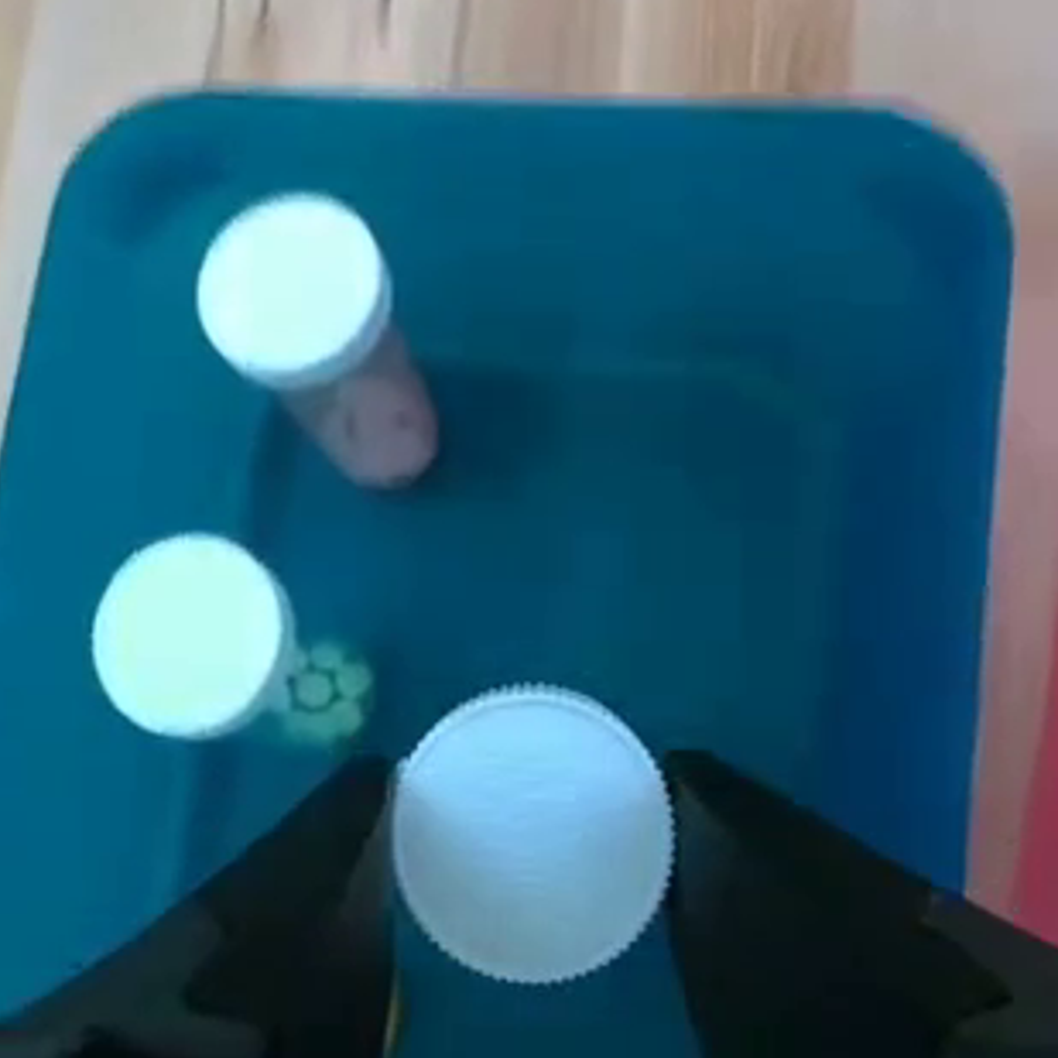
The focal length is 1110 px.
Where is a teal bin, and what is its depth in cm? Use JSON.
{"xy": [703, 279], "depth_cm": 17.4}
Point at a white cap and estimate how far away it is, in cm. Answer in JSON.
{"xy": [292, 275], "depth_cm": 15.2}
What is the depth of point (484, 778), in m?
0.101
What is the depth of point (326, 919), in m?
0.072
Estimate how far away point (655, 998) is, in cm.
18.6
